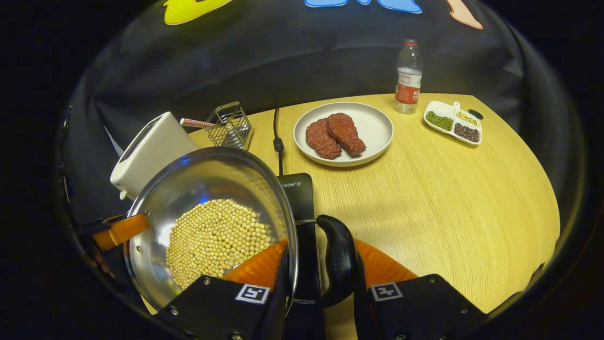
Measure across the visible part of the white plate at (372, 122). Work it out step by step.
Real size ≈ 20.7 cm
Edges: (293, 134), (393, 134)
Size in the image = 393 − 293 = 100 px
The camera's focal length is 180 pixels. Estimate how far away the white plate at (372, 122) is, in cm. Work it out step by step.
Distance = focal length × real size ÷ size in the image = 180 × 20.7 ÷ 100 = 37.3 cm
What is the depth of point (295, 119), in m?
0.447
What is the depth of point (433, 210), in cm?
22.5
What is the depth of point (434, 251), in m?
0.182
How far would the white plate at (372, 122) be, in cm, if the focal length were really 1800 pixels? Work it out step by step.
Distance = focal length × real size ÷ size in the image = 1800 × 20.7 ÷ 100 = 372.6 cm
